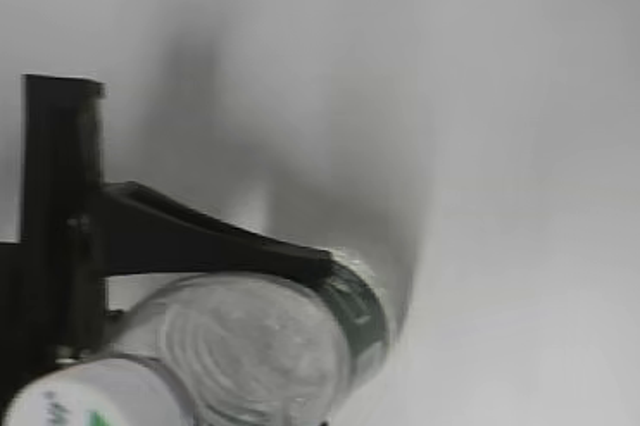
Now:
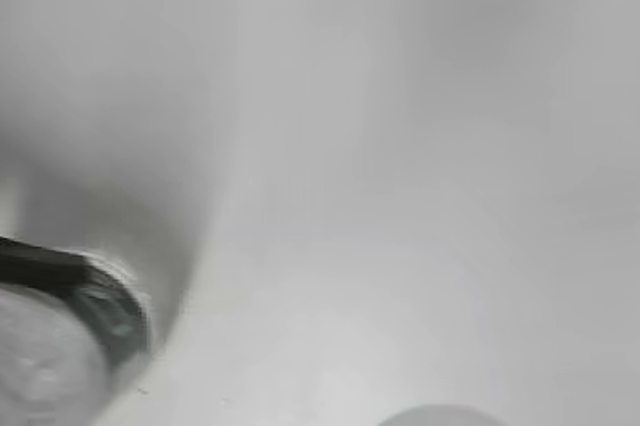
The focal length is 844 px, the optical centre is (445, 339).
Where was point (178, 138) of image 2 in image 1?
[406, 141]
